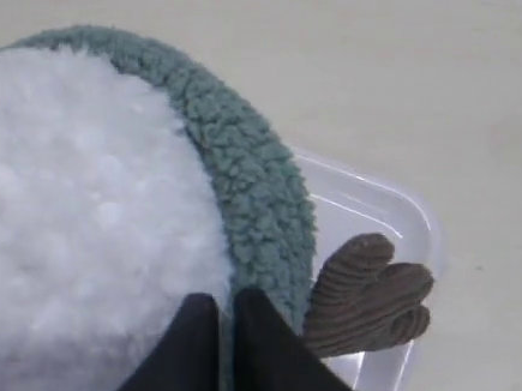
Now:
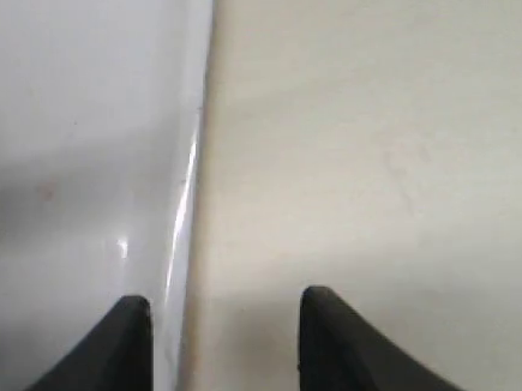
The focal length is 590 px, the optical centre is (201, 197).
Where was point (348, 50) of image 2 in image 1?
[500, 323]
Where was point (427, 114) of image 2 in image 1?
out of view
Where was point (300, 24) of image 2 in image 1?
[474, 296]
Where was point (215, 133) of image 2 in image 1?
[410, 344]
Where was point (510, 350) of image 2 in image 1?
out of view
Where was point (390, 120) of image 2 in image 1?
[517, 374]
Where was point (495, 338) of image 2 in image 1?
out of view
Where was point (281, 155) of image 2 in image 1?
[449, 372]
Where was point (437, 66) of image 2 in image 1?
out of view
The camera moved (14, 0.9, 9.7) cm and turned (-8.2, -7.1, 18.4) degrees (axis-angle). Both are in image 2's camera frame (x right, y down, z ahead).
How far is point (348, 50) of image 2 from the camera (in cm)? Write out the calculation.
Same point in image 1: (500, 323)
Lens distortion: small
Without the rotation = (500, 323) rotated by (8.2, 7.1, -18.4) degrees = (608, 125)
Disparity in x = 608 − 348 = 260 px
Pixels from centre = 608 − 201 = 407 px
Depth = (focal length × move right − pixels from centre × move ahead) / disparity = (590 × 14 − 407 × 9.7) / 260 = (8260 − 3947.9) / 260 = 4312.1 / 260 = 16.6 cm
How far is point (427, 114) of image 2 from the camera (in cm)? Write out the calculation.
Same point in image 1: out of view, so can't triangulate
Depth by eye ≈ 16.2 cm
